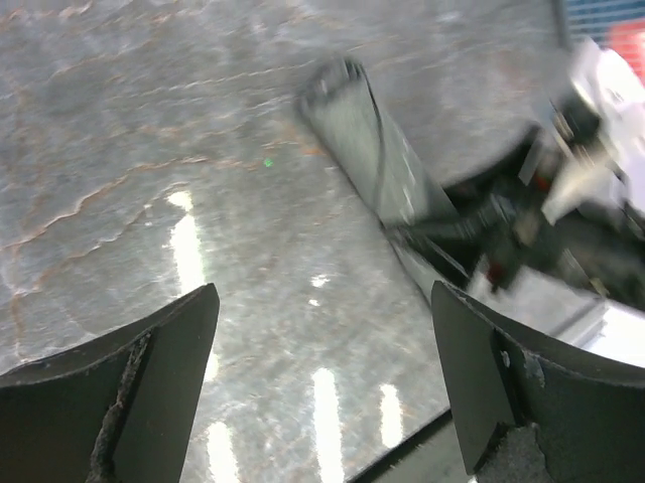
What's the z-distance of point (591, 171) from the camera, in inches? I'd say 7.8 inches.
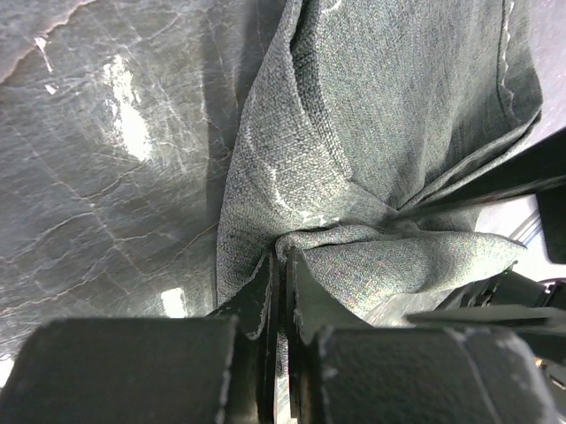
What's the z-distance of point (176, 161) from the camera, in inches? I'd say 4.2 inches.
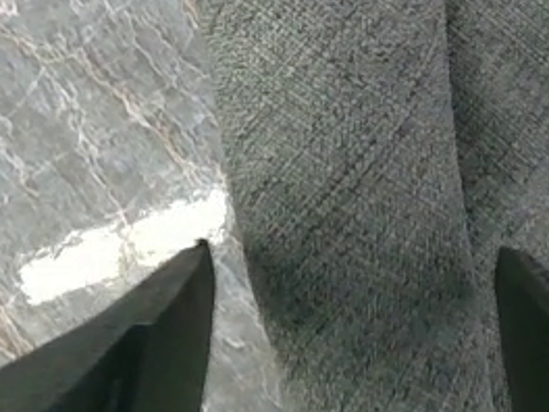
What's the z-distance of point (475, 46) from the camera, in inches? I'd say 6.4 inches.
